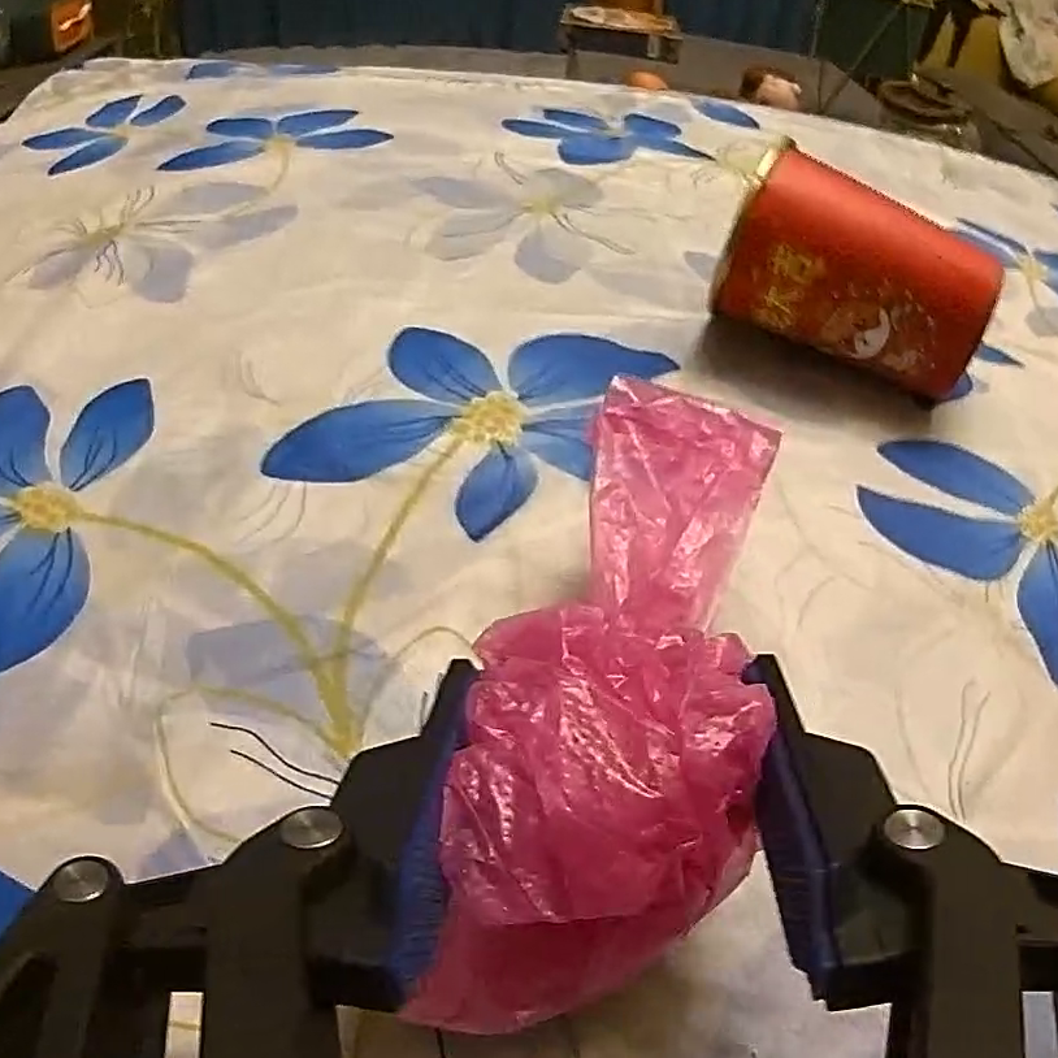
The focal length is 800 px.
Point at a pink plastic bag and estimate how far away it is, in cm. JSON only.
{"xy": [611, 792], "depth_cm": 9.3}
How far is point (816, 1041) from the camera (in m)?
0.110
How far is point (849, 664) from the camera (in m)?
0.171
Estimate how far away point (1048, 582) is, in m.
0.199
